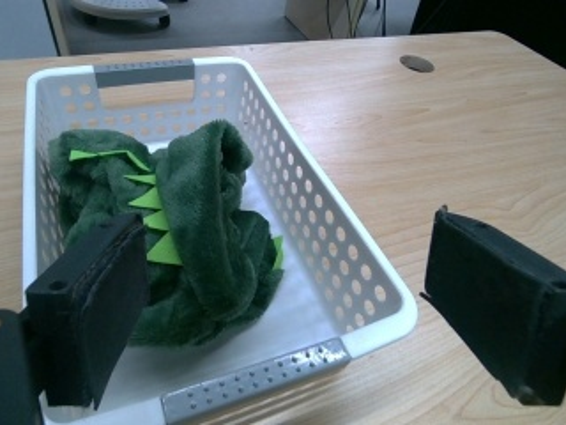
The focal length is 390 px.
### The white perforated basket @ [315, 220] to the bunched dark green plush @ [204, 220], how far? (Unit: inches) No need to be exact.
4 inches.

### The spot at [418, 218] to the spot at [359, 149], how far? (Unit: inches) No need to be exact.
4 inches.

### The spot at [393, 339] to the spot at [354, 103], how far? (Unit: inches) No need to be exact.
13 inches.

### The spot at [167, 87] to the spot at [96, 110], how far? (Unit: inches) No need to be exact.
5 inches.

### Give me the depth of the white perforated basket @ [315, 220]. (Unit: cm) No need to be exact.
26 centimeters.

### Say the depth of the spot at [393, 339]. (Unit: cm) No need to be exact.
18 centimeters.

